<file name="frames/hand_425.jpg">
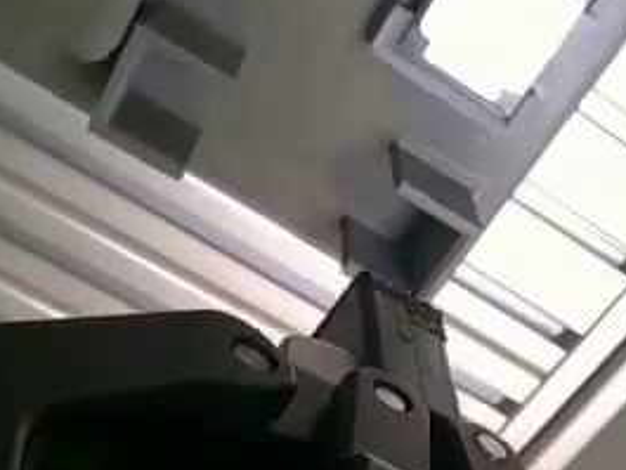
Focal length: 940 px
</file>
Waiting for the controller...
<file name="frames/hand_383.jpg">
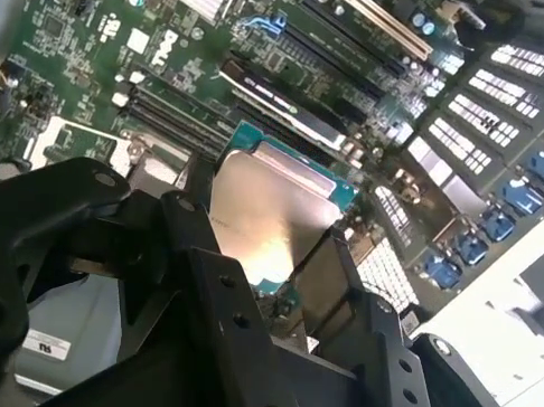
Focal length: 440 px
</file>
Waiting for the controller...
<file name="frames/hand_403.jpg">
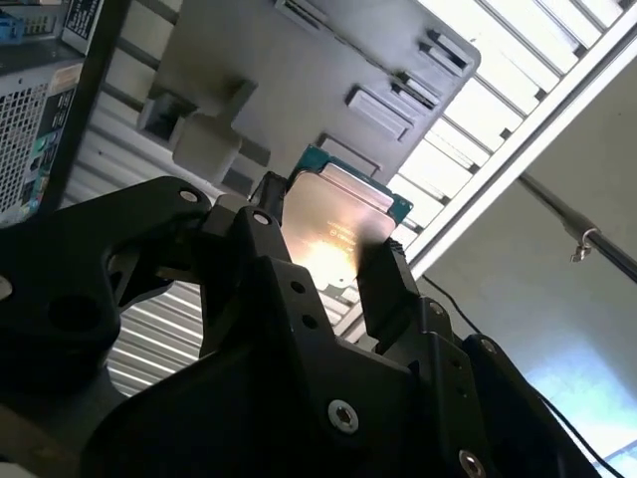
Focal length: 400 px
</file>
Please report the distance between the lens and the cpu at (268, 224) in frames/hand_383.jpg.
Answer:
Roughly 143 mm.
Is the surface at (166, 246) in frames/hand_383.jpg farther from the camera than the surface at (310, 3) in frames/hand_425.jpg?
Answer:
No.
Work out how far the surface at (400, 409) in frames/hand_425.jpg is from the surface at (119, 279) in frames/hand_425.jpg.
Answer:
Roughly 270 mm.
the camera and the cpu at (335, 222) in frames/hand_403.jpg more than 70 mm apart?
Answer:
Yes.
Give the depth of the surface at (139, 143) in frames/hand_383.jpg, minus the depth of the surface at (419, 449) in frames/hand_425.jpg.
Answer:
238 mm.
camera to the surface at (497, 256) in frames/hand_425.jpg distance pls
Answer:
Roughly 363 mm.
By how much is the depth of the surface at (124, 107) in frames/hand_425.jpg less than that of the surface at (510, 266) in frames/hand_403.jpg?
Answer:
1143 mm.
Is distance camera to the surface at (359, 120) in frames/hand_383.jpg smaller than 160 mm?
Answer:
No.
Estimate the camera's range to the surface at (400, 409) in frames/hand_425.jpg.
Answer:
Roughly 115 mm.
